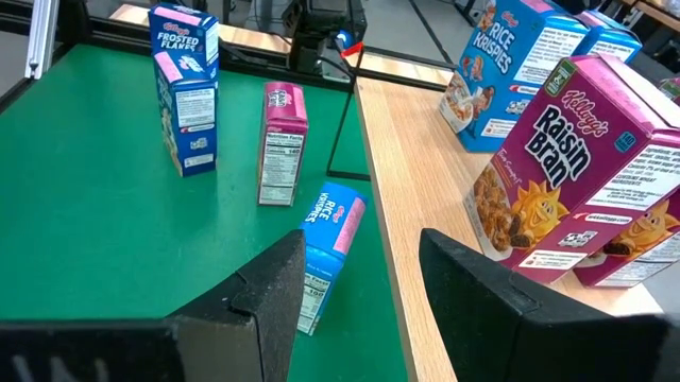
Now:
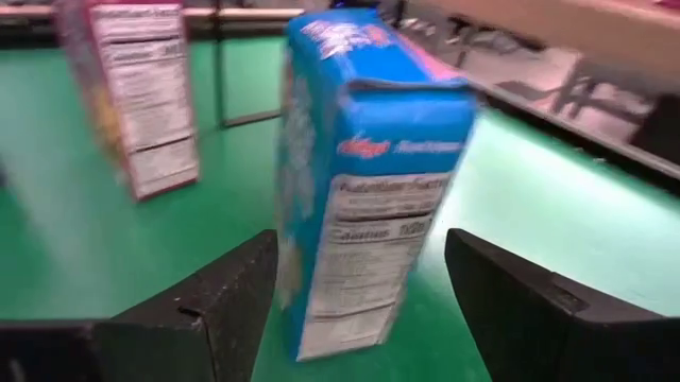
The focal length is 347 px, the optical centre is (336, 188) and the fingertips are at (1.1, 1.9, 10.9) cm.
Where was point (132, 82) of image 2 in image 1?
[271, 160]
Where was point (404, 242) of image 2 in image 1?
[314, 297]
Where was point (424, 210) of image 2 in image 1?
[323, 290]
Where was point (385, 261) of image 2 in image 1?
[307, 300]
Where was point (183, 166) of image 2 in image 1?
[284, 197]
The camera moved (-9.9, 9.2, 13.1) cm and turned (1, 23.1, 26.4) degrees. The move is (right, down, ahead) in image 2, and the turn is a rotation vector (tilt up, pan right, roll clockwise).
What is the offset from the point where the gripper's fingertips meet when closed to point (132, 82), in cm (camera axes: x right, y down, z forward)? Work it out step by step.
In image 1: (271, 160)
Lens distortion: small
With the camera's turn undone = (271, 160) rotated by (-1, -23.1, -26.4) degrees = (104, 235)
Parallax in y = 235 − 82 = 153 px
Pixels from centre = 235 − 188 = 47 px
Depth = (focal length × move down − pixels from centre × move ahead) / parallax = (347 × 9.2 − 47 × 13.1) / 153 = (3192.4 − 615.7) / 153 = 2576.7 / 153 = 16.8 cm
Right of the camera = (x − centre x) × depth / focal length = (132 − 336) × 16.8 / 347 = -9.9 cm
Down from the camera = (y − centre y) × depth / focal length = (82 − 188) × 16.8 / 347 = -5.1 cm
From the fingertips = (right, down, depth) − fingertips = (-9.9, -5.1, 16.8) − (1.1, 1.9, 10.9) = (-11.0, -7.0, 5.9) cm
Is that point where the fingertips would close? no
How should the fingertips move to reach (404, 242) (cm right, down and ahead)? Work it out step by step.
In image 1: (314, 297)
Lens distortion: small
With the camera's turn undone = (314, 297) rotated by (-1, -23.1, -26.4) degrees = (227, 345)
Parallax in x = 227 − 404 = -177 px
Pixels from centre = 227 − 336 = -109 px
Depth = (focal length × move right − pixels from centre × move ahead) / parallax = (347 × (-9.9) − (-109) × 13.1) / (-177) = (-3435.3 − (-1427.9)) / (-177) = -2007.4 / (-177) = 11.3 cm
Right of the camera = (x − centre x) × depth / focal length = (404 − 336) × 11.3 / 347 = 2.2 cm
Down from the camera = (y − centre y) × depth / focal length = (242 − 188) × 11.3 / 347 = 1.8 cm
From the fingertips = (right, down, depth) − fingertips = (2.2, 1.8, 11.3) − (1.1, 1.9, 10.9) = (1.1, -0.1, 0.4) cm
Is that point where the fingertips would close? yes
